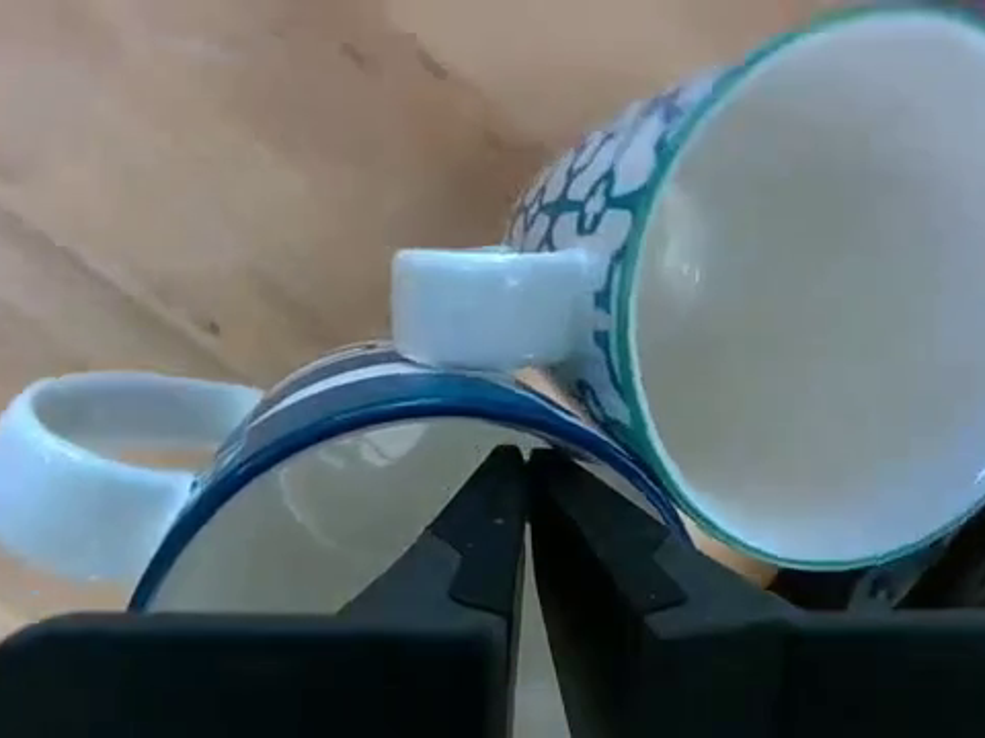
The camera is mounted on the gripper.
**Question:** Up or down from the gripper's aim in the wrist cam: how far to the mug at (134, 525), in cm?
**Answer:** 0.2 centimetres down.

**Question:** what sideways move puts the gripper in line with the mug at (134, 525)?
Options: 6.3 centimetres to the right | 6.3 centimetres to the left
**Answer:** 6.3 centimetres to the left

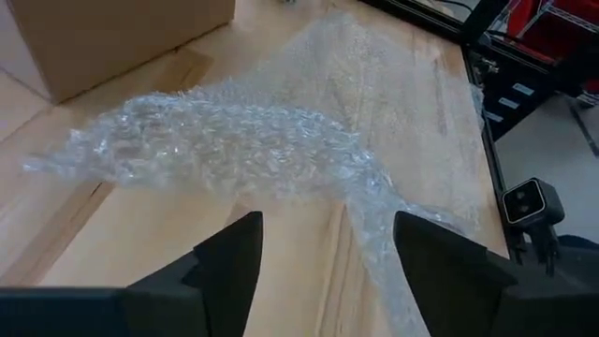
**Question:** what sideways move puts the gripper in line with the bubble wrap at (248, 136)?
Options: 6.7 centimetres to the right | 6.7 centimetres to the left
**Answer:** 6.7 centimetres to the left

